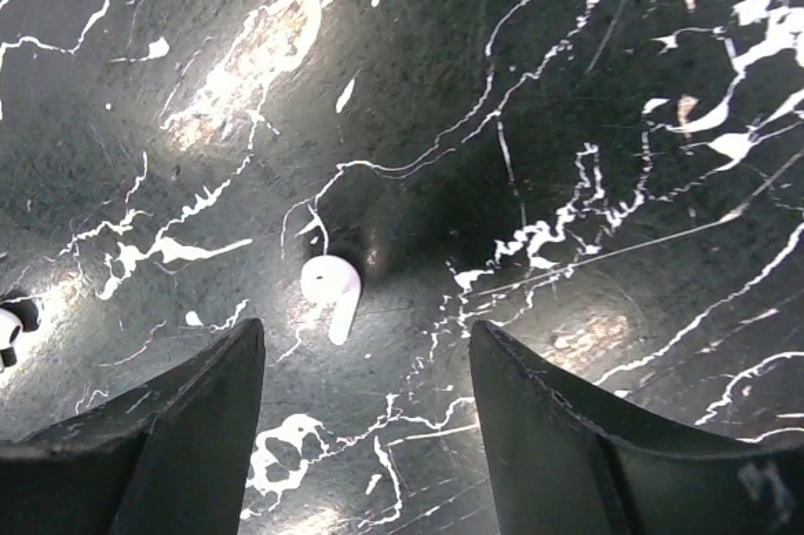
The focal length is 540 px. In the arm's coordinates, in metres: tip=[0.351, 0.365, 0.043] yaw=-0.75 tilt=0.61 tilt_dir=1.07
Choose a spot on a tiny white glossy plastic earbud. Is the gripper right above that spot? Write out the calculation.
Tiny white glossy plastic earbud: at (331, 281)
Spot straight below the gripper: (378, 292)
Gap right in the picture ≈ -0.013 m
Gap up in the picture ≈ 0.007 m
Picture right, in the arm's axes = (cos(yaw), sin(yaw)) = (cos(-0.75), sin(-0.75)) = (0.732, -0.682)
Picture up, in the arm's axes = (-sin(yaw), cos(yaw)) = (0.682, 0.732)
Move = gap right × picture right + gap up × picture up = -0.013 × (0.732, -0.682) + 0.007 × (0.682, 0.732) = (-0.005, 0.014) m
Target = tip + move = (0.351, 0.365) + (-0.005, 0.014) = (0.346, 0.379) m
Distance to move = √((-0.005)² + 0.014²) = 0.015 m
Lined up (within 0.02 m)? 0.015 < 0.02, so yes
